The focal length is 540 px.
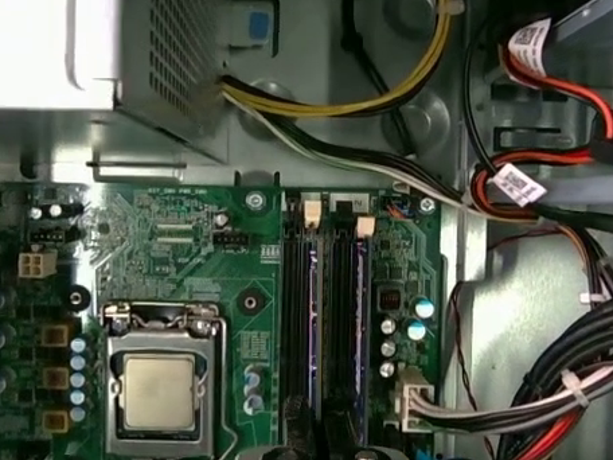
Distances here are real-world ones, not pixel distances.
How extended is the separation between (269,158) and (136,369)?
10.6 centimetres

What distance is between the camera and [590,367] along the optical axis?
0.179 meters

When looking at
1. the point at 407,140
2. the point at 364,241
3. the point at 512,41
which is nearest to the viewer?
the point at 512,41

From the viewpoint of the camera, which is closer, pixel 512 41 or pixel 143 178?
pixel 512 41

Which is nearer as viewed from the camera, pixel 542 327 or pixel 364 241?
pixel 364 241

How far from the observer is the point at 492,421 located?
185 mm

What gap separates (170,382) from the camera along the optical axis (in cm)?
22.3

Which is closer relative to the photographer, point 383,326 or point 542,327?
point 383,326

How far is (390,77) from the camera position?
23.4 centimetres

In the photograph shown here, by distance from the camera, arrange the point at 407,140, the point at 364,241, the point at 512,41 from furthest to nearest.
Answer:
the point at 407,140, the point at 364,241, the point at 512,41

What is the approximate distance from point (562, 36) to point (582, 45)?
1.2 centimetres

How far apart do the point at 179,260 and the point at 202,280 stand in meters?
0.013

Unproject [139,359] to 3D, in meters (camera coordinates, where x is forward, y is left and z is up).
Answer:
(0.221, 0.070, -0.054)

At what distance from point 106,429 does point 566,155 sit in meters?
0.205

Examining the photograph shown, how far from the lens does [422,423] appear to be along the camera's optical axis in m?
0.208

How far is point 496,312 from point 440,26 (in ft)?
0.437

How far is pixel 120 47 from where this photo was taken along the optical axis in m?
0.084

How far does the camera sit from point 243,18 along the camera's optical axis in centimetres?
23.1

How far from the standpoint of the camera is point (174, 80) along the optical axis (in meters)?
0.124

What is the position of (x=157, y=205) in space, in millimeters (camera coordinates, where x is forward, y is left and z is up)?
(225, 63, 11)

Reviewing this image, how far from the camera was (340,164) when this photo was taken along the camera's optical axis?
0.724 feet

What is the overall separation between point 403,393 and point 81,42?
174mm

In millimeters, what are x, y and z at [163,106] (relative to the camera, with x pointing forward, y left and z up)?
(114, 31, 27)
